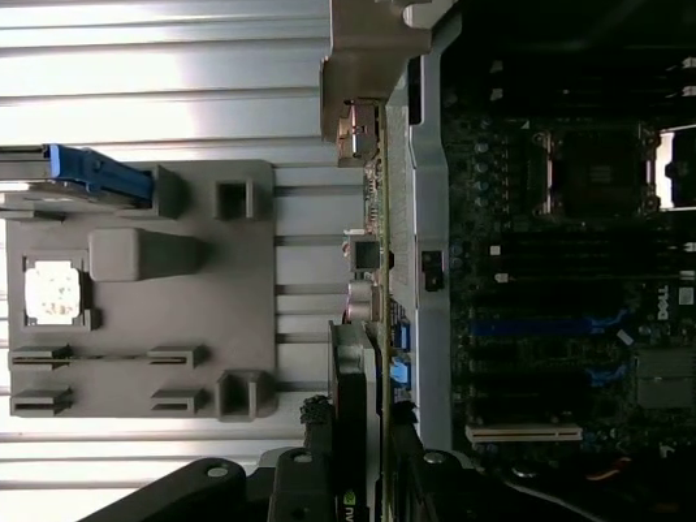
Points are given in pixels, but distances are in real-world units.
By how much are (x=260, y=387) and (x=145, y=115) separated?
0.24 metres

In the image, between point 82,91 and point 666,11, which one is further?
point 82,91

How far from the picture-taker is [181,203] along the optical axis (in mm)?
407

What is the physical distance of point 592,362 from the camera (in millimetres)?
401

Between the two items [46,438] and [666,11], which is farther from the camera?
[46,438]

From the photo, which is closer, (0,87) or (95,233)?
(95,233)

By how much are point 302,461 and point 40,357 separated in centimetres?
35.6

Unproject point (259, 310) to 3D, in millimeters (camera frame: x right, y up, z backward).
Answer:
(-71, -40, -409)

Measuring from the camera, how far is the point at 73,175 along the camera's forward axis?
257 millimetres

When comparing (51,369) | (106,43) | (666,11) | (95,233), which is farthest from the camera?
(106,43)

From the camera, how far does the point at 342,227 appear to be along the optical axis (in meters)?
0.41

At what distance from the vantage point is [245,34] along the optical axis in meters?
0.41

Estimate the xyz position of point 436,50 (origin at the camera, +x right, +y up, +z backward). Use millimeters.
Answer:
(45, 106, -261)

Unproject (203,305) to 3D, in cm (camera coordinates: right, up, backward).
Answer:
(-11.6, -3.6, -40.9)

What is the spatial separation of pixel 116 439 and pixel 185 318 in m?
0.12

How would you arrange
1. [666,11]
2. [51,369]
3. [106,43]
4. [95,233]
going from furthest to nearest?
[106,43]
[51,369]
[666,11]
[95,233]

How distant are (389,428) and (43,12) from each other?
1.489ft

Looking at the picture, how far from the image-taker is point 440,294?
24.8 cm

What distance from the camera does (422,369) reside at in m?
0.25

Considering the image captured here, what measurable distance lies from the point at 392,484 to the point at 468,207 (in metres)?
0.30

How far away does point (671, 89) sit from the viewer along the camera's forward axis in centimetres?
39.3

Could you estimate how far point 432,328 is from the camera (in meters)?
0.25

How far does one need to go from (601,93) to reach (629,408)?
0.24 m
